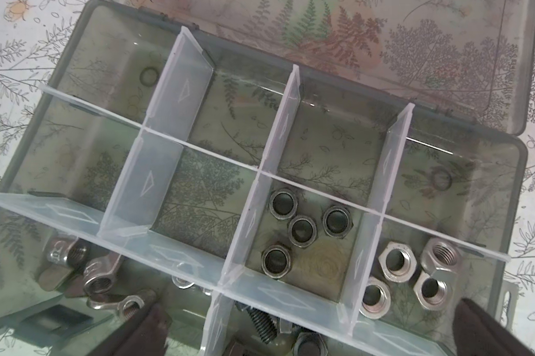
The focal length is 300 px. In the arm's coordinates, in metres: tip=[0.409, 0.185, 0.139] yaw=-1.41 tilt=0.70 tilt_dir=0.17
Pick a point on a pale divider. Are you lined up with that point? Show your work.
Pale divider: pixel (213, 339)
Spot straight below the gripper: (312, 269)
Gap right in the picture ≈ -0.056 m
Gap up in the picture ≈ -0.031 m
Picture right, in the arm's axes = (cos(yaw), sin(yaw)) = (cos(-1.41), sin(-1.41)) = (0.160, -0.987)
Picture up, in the arm's axes = (-sin(yaw), cos(yaw)) = (0.987, 0.160)
Move = gap right × picture right + gap up × picture up = -0.056 × (0.160, -0.987) + (-0.031) × (0.987, 0.160) = (-0.040, 0.050) m
New position = tip + move = (0.409, 0.185) + (-0.040, 0.050) = (0.369, 0.235) m
Length of the move = √((-0.040)² + 0.050²) = 0.064 m
Lined up (within 0.02 m)? 0.064 ≥ 0.02, so no
